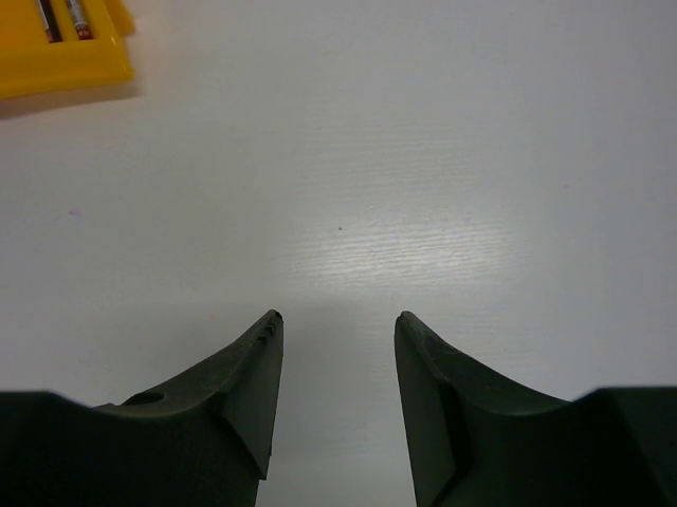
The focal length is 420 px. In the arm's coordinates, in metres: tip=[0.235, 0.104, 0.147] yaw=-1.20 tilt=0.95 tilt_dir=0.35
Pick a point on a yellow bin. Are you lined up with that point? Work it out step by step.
Yellow bin: pixel (36, 66)
Going straight down, the gripper lands at: (336, 312)
Gap right in the picture ~ -0.200 m
Gap up in the picture ~ 0.167 m
Picture right, in the arm's axes = (cos(yaw), sin(yaw)) = (cos(-1.20), sin(-1.20)) = (0.362, -0.932)
Picture up, in the arm's axes = (-sin(yaw), cos(yaw)) = (0.932, 0.362)
Move = gap right * picture right + gap up * picture up = -0.200 * (0.362, -0.932) + 0.167 * (0.932, 0.362) = (0.083, 0.247) m
Target = tip + move = (0.235, 0.104) + (0.083, 0.247) = (0.318, 0.351) m
Length of the move = sqrt(0.083**2 + 0.247**2) = 0.261 m
Lined up (within 0.02 m)? 0.261 >= 0.02, so no
